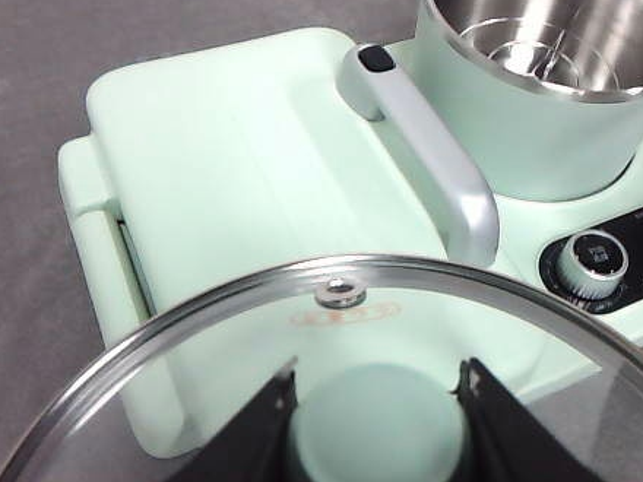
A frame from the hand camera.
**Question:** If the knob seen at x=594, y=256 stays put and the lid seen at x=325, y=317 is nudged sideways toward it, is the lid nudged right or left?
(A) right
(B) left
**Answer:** (A)

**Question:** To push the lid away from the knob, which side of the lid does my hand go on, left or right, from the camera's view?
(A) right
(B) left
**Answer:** (A)

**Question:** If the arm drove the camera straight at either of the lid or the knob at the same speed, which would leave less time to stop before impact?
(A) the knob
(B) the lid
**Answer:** (B)

